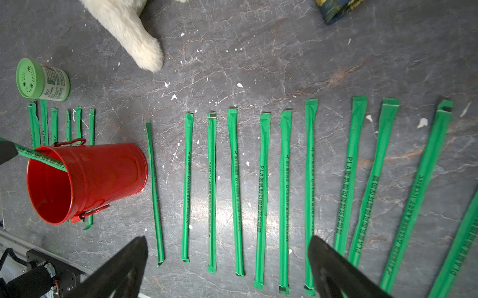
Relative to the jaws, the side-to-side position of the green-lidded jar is 35 cm to the left.
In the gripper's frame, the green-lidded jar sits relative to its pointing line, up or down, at 6 cm up.
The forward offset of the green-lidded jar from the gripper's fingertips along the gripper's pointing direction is 26 cm.
